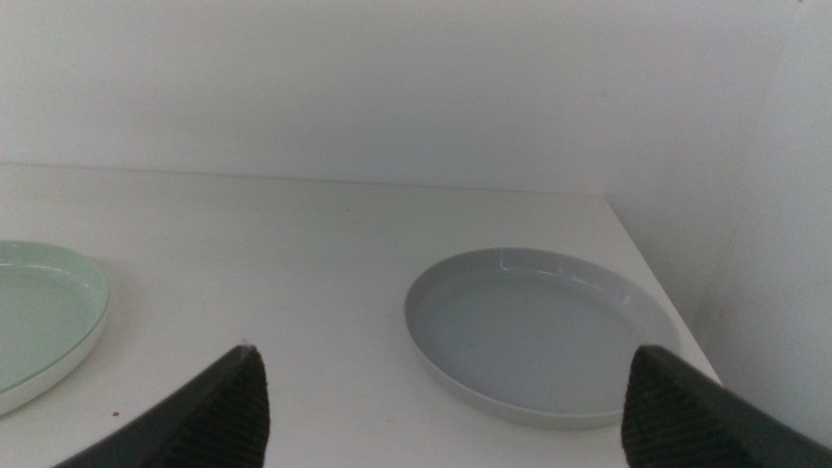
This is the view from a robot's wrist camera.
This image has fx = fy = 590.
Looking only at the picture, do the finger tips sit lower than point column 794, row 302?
Yes.
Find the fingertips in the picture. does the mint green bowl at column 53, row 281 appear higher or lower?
Higher.
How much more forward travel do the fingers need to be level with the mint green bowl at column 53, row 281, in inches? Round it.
Roughly 11 in.
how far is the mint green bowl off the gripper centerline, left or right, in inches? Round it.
Left: 11 in.
